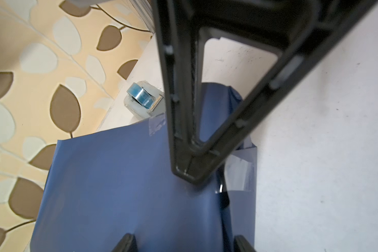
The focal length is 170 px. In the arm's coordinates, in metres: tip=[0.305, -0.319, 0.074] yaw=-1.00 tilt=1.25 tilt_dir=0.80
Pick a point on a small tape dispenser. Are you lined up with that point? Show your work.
Small tape dispenser: at (143, 101)
Spot straight below the gripper: (186, 244)
Gap right in the image ≈ -0.089 m
Gap up in the image ≈ 0.209 m
Image right, in the arm's axes = (cos(yaw), sin(yaw)) = (cos(-1.00), sin(-1.00)) = (0.540, -0.841)
Image up, in the arm's axes = (-sin(yaw), cos(yaw)) = (0.841, 0.540)
Move = gap right · image right + gap up · image up = -0.089 · (0.540, -0.841) + 0.209 · (0.841, 0.540) = (0.128, 0.188) m
New position = tip + move = (0.305, -0.319) + (0.128, 0.188) = (0.433, -0.131) m
Length of the move = √(0.128² + 0.188²) = 0.227 m
Lined up (within 0.02 m)? 0.227 ≥ 0.02, so no
